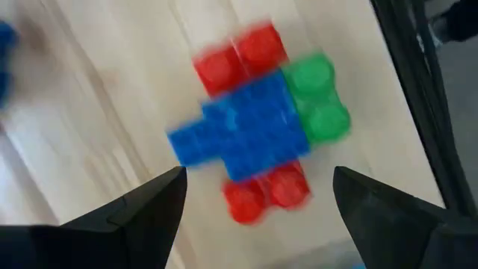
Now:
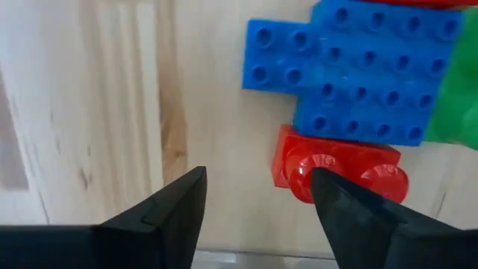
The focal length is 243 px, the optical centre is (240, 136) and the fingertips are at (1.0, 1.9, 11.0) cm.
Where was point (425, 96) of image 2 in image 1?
[290, 122]
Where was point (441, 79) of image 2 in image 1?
[291, 109]
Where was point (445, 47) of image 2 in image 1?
[279, 93]
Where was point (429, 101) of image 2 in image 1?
[293, 124]
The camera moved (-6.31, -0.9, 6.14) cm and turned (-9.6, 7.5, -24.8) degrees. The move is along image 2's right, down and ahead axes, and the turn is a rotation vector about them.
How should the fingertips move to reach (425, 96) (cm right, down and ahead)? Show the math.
Same point in image 1: (290, 122)
Lens distortion: small
Without the rotation = (290, 122) rotated by (9.6, -7.5, 24.8) degrees = (269, 98)
Shift in x = 269 - 425 = -156 px
Pixels from centre = 269 - 240 = 29 px
Depth = (focal length × move right - pixels from centre × move ahead) / shift = (243 × (-6.31) - 29 × 6.14) / (-156) = (-1533.33 - 178.06) / (-156) = -1711.39 / (-156) = 11.0 cm
Right of the camera = (x - centre x) × depth / focal length = (425 - 240) × 11.0 / 243 = 8.4 cm
Down from the camera = (y - centre y) × depth / focal length = (96 - 136) × 11.0 / 243 = -1.8 cm
From the fingertips = (right, down, depth) - fingertips = (8.4, -1.8, 11.0) - (1.0, 1.9, 11.0) = (7.4, -3.7, 0.0) cm
Is that point where the fingertips would close? no
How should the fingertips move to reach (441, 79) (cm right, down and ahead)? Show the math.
Same point in image 1: (291, 109)
Lens distortion: small
Without the rotation = (291, 109) rotated by (9.6, -7.5, 24.8) degrees = (276, 86)
Shift in x = 276 - 441 = -165 px
Pixels from centre = 276 - 240 = 36 px
Depth = (focal length × move right - pixels from centre × move ahead) / shift = (243 × (-6.31) - 36 × 6.14) / (-165) = (-1533.33 - 221.04) / (-165) = -1754.37 / (-165) = 10.6 cm
Right of the camera = (x - centre x) × depth / focal length = (441 - 240) × 10.6 / 243 = 8.8 cm
Down from the camera = (y - centre y) × depth / focal length = (79 - 136) × 10.6 / 243 = -2.5 cm
From the fingertips = (right, down, depth) - fingertips = (8.8, -2.5, 10.6) - (1.0, 1.9, 11.0) = (7.8, -4.4, -0.4) cm
Is that point where the fingertips would close? no
